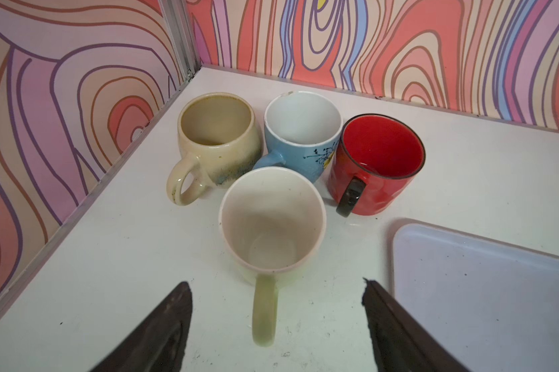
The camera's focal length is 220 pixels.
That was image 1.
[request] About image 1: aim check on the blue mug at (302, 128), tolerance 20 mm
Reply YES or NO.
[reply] NO
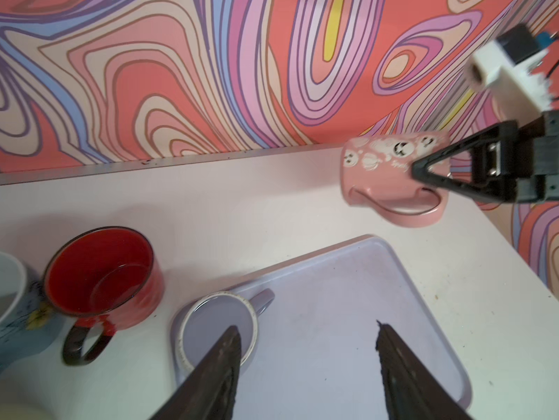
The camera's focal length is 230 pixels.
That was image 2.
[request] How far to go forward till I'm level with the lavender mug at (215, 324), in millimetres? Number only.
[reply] 101
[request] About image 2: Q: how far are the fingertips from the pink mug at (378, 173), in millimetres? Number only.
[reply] 204
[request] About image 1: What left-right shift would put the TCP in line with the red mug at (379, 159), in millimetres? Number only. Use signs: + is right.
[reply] 137
